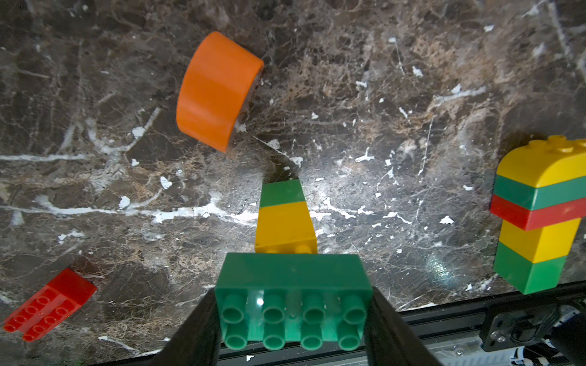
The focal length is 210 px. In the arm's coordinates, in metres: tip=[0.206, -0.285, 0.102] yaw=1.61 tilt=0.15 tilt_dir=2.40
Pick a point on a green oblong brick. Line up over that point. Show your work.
Green oblong brick: at (283, 192)
Where the gripper would land: (290, 299)
Error right in the image ≈ 0.003 m
Error up in the image ≈ 0.021 m
Image right, in the arm's axes = (cos(yaw), sin(yaw)) = (cos(1.61), sin(1.61)) = (-0.039, 0.999)
Image up, in the arm's axes = (-sin(yaw), cos(yaw)) = (-0.999, -0.039)
Move = error right * image right + error up * image up = 0.003 * (-0.039, 0.999) + 0.021 * (-0.999, -0.039) = (-0.021, 0.002) m
Goal = tip + move = (0.206, -0.285) + (-0.021, 0.002) = (0.185, -0.283) m
Distance to move = sqrt((-0.021)^2 + 0.002^2) = 0.021 m
Lined up before the move (within 0.02 m)? 0.021 >= 0.02, so no
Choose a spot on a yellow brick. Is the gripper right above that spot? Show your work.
Yellow brick: at (285, 233)
Where the gripper would land: (290, 299)
Error right in the image ≈ 0.000 m
Error up in the image ≈ 0.018 m
Image right, in the arm's axes = (cos(yaw), sin(yaw)) = (cos(1.61), sin(1.61)) = (-0.039, 0.999)
Image up, in the arm's axes = (-sin(yaw), cos(yaw)) = (-0.999, -0.039)
Move = error right * image right + error up * image up = 0.000 * (-0.039, 0.999) + 0.018 * (-0.999, -0.039) = (-0.018, -0.001) m
Goal = tip + move = (0.206, -0.285) + (-0.018, -0.001) = (0.188, -0.286) m
Distance to move = sqrt((-0.018)^2 + (-0.001)^2) = 0.018 m
Lined up (within 0.02 m)? 0.018 < 0.02, so yes
